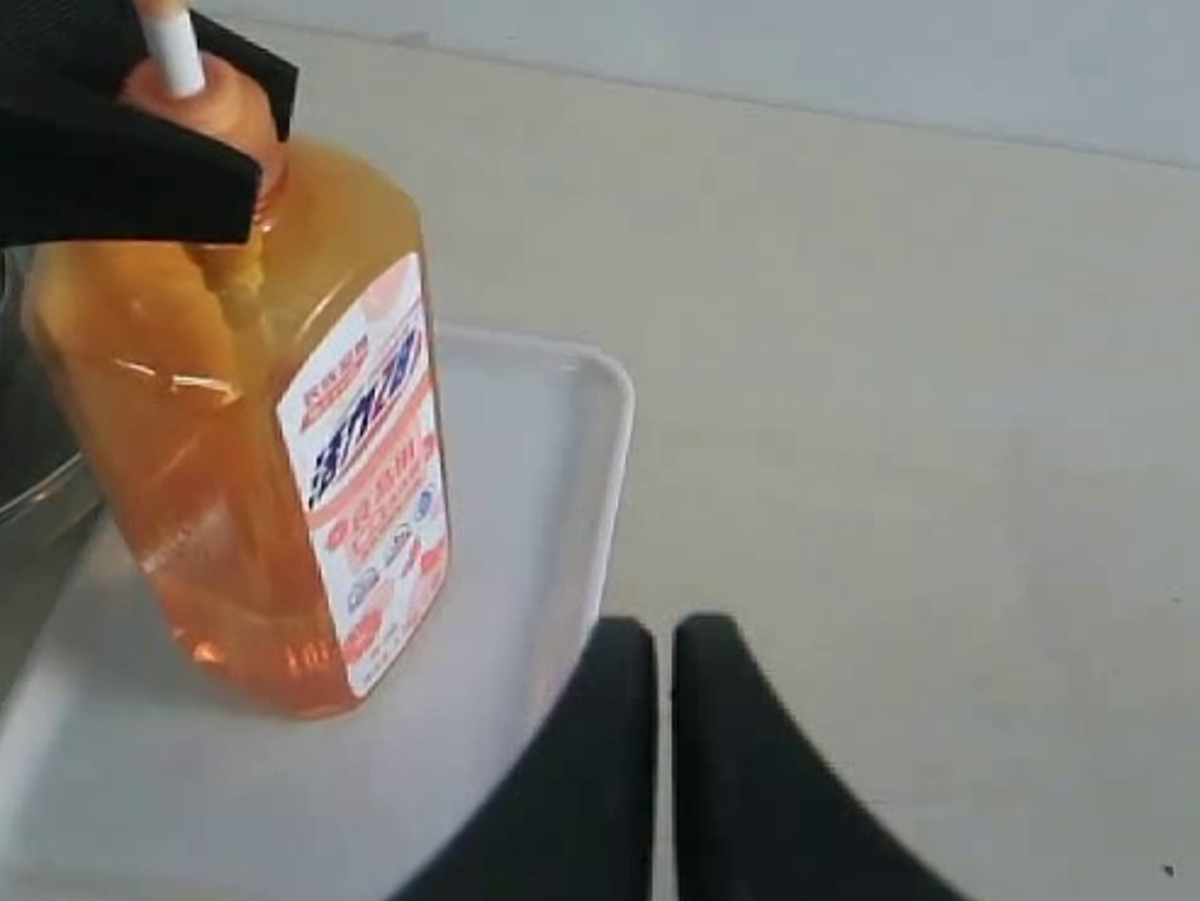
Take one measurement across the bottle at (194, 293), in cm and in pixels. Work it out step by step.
Physical size: about 10.1 cm
Edge pixels: (24, 308), (427, 274)
Size in the image = sqrt((427 - 24)^2 + (308 - 274)^2) = 404 px
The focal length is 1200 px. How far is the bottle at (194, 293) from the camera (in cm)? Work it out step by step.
Depth = focal length * physical size / size in the image = 1200 * 10.1 / 404 = 30.0 cm
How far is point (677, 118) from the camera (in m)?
0.68
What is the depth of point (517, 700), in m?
0.45
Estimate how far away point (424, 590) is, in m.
0.45
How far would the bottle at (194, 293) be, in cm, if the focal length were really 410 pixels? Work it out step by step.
Depth = focal length * physical size / size in the image = 410 * 10.1 / 404 = 10.2 cm
